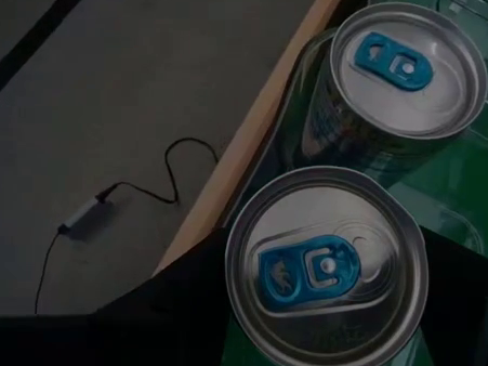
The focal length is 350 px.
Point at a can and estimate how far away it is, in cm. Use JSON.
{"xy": [326, 265], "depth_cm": 8.4}
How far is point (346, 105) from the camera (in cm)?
10.5
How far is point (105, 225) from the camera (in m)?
1.060
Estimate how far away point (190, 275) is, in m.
0.072
